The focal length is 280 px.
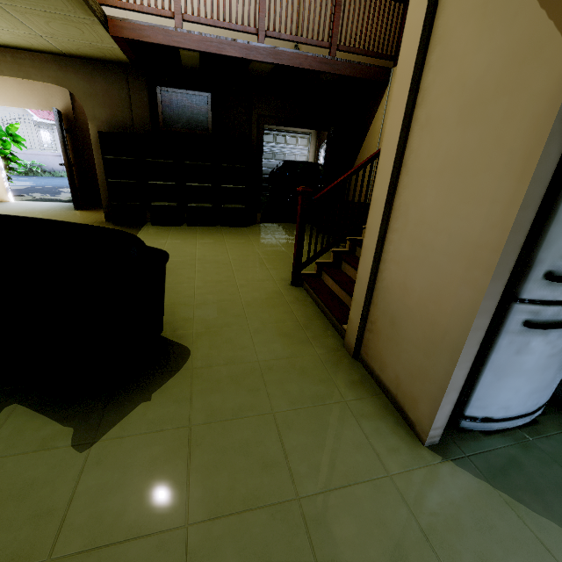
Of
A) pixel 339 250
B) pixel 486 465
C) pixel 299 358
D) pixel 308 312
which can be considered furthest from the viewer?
pixel 339 250

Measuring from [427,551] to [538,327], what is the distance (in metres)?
1.16

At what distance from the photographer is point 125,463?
1.42 meters

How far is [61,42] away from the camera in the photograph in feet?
13.6

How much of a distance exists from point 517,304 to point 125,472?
6.95 feet

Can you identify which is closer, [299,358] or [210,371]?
[210,371]

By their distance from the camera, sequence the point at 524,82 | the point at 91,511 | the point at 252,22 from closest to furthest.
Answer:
the point at 524,82, the point at 91,511, the point at 252,22

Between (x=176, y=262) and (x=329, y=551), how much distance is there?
11.9 ft

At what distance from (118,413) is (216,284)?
193 cm

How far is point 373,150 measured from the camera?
5.35 meters

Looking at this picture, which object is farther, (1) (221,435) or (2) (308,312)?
(2) (308,312)

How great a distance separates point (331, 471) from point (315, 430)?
240mm

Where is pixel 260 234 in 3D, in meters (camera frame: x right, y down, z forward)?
(-0.43, -0.95, 5.80)

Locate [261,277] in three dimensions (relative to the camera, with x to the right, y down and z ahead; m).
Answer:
(-0.26, -0.04, 3.73)

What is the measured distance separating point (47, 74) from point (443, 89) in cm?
640

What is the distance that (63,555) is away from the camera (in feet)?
3.57

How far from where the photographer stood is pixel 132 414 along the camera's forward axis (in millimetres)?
1680

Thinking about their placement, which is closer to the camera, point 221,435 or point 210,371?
point 221,435

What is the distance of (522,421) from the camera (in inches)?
71.1

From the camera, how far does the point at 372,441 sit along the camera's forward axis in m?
1.63

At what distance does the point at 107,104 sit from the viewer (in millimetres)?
5148

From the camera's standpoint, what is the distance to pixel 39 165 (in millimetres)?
15945

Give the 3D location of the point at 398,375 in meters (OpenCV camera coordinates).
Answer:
(0.76, 0.61, 1.82)
